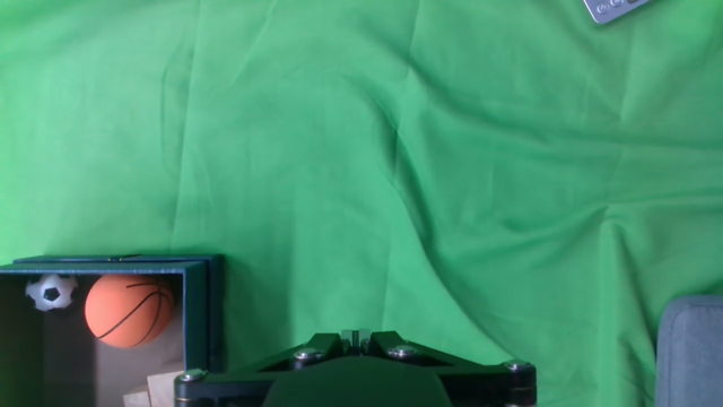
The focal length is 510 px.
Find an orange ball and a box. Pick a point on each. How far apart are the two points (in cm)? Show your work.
Orange ball: at (129, 310), depth ~ 35.4 cm
Box: at (197, 328), depth ~ 35.5 cm
Difference across the image ~ 4.8 cm
Depth difference = 35.5 - 35.4 = 0.1 cm
Straight-line distance = sqrt(difference across the image**2 + depth difference**2) = sqrt(4.8**2 + 0.1**2) = 4.8 cm
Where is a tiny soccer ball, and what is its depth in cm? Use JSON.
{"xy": [50, 293], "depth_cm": 37.8}
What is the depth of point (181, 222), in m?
0.42
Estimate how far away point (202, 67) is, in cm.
42.6
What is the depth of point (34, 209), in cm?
42.4
